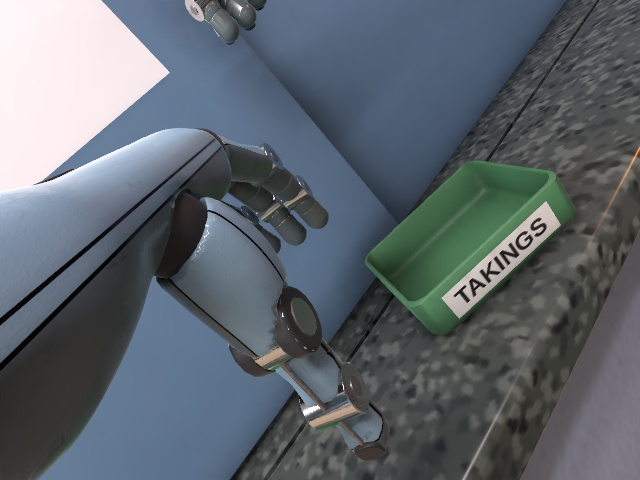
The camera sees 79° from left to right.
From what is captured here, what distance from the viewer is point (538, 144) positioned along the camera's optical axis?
38.0 centimetres

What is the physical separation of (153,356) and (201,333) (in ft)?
0.13

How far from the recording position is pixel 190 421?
0.31 meters

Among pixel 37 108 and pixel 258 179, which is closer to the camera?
pixel 258 179

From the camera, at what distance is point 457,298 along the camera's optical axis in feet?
0.90

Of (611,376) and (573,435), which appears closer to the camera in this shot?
(573,435)

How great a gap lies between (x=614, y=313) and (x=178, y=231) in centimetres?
65.4

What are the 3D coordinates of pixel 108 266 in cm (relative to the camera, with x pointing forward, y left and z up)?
(6.9, 3.7, -0.5)

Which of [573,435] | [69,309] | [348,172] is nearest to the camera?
[69,309]

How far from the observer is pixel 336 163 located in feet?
1.22

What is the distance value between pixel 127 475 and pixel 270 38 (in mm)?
388

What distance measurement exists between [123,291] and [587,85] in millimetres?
475

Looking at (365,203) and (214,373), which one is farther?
(365,203)

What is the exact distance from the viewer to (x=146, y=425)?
11.75 inches

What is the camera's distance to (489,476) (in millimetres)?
214

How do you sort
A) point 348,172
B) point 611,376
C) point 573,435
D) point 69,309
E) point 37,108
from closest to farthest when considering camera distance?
point 69,309 → point 37,108 → point 348,172 → point 573,435 → point 611,376

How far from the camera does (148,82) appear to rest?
0.967ft

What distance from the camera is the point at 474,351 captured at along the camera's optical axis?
0.859 feet

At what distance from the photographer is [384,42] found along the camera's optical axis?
0.43 meters

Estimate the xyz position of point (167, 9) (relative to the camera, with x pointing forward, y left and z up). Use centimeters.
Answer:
(30.0, 11.7, 17.7)

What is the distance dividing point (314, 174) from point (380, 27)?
0.656 ft

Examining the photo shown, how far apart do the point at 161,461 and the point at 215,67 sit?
31.5cm

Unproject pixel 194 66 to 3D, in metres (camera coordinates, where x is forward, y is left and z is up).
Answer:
(0.311, 0.100, 0.138)
